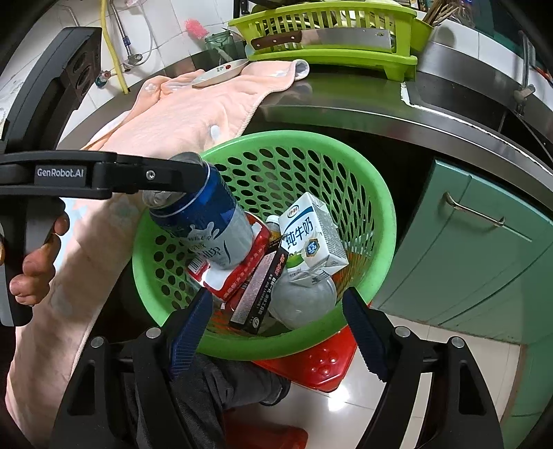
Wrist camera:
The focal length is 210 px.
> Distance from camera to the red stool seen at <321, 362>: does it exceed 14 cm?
Yes.
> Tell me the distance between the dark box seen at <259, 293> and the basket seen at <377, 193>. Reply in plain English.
Somewhere around 15.9 cm.
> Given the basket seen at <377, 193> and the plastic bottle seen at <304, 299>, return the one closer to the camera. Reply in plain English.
Looks like the basket.
